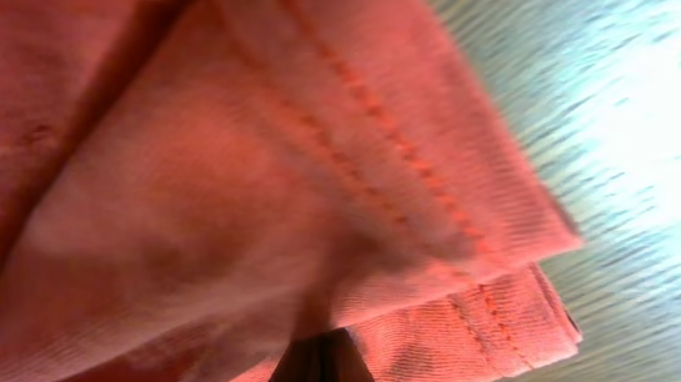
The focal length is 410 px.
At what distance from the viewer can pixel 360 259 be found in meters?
0.080

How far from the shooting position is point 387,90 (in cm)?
6.5

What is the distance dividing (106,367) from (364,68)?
9.4cm

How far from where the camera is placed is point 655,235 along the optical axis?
7.9 cm

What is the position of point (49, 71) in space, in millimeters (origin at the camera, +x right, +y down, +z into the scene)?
(-48, -20, 64)

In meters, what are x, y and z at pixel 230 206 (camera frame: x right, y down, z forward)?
(-0.020, 0.003, 0.073)

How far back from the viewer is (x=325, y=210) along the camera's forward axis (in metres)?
0.075

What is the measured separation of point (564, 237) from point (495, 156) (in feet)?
0.076

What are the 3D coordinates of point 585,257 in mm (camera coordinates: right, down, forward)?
(49, 13, 82)

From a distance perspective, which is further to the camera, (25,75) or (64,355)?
(64,355)

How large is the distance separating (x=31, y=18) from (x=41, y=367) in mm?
75

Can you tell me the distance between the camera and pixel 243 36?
61mm

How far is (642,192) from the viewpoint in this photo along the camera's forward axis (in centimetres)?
7.5

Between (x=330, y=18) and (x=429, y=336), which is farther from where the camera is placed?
(x=429, y=336)

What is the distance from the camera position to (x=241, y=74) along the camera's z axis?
0.208ft

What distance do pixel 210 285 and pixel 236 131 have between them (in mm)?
32

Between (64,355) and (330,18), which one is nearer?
(330,18)

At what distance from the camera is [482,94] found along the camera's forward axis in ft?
0.218

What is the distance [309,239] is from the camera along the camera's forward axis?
0.253 feet
